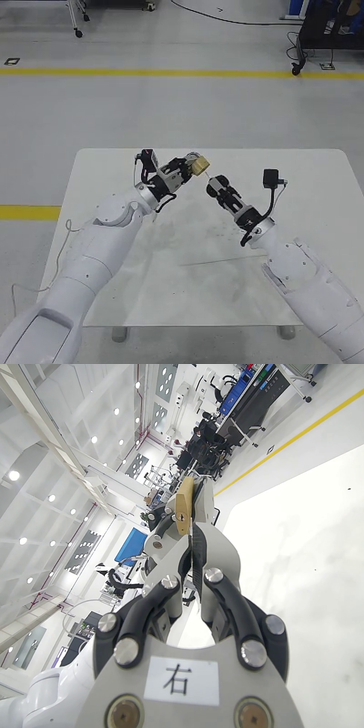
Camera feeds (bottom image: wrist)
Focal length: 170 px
[INFO] Euclidean distance the keyhole located at (x=179, y=517) to pixel (x=183, y=436): 809 cm
[INFO] closer to viewer the keyhole located at (x=179, y=517) vs pixel (x=183, y=436): The keyhole located at (x=179, y=517)
[INFO] pixel (x=300, y=616) / pixel (x=194, y=550) distance: 26 cm
[INFO] distance camera to pixel (x=194, y=550): 13 cm
[INFO] depth margin pixel (x=329, y=696) over pixel (x=222, y=539): 7 cm
[INFO] pixel (x=300, y=616) vs pixel (x=116, y=445) closest: Pixel (x=300, y=616)
[INFO] distance from camera to pixel (x=244, y=576): 47 cm
